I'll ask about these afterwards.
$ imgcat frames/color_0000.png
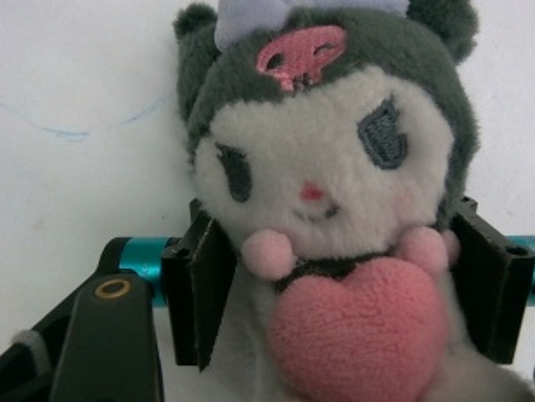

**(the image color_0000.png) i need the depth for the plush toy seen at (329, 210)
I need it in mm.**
61

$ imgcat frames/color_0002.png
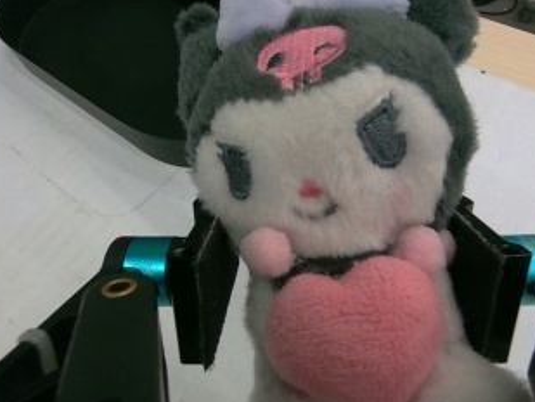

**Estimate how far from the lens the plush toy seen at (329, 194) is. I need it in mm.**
68

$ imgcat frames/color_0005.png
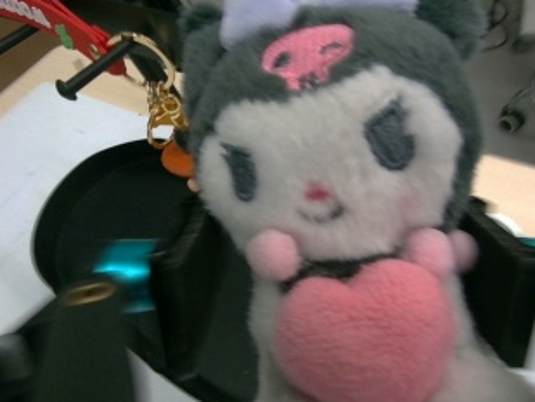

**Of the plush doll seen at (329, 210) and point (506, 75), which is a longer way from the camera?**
point (506, 75)

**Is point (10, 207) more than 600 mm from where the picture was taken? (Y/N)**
N

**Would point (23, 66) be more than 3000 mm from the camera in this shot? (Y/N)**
N

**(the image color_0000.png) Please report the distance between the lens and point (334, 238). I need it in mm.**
62

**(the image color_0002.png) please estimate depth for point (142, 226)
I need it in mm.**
234

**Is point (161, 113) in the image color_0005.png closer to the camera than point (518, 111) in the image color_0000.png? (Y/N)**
N

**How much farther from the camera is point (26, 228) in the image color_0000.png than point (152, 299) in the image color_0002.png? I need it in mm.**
47

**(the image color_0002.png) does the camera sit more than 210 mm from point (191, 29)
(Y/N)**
N

